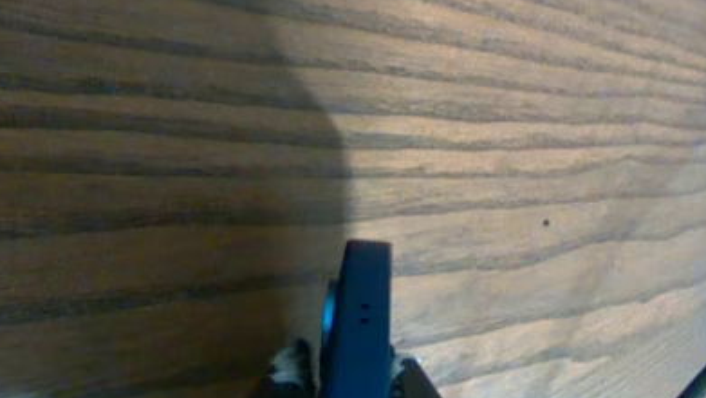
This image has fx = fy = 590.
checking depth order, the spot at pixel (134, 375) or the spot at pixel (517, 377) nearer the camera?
the spot at pixel (134, 375)
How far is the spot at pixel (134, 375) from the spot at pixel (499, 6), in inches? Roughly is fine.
approximately 4 in
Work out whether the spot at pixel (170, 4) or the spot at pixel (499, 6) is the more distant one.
the spot at pixel (499, 6)
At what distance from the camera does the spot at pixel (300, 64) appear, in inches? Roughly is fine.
approximately 4 in
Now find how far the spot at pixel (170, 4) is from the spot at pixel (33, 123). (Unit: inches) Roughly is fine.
approximately 1 in
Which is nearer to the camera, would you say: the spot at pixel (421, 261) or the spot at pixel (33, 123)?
the spot at pixel (33, 123)
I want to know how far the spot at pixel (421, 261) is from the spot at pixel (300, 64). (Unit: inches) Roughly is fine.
approximately 2 in
